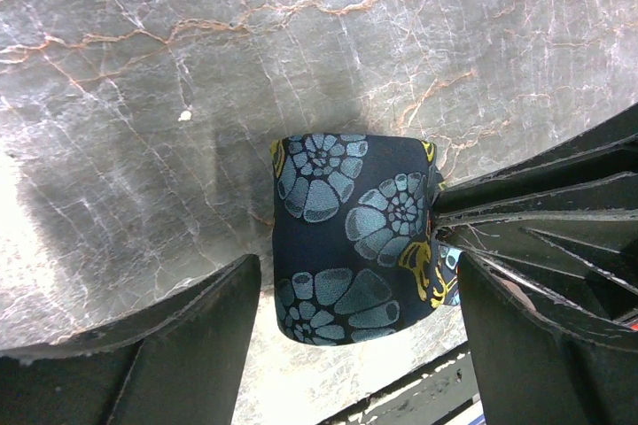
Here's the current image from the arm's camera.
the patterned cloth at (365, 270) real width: 5.6 centimetres
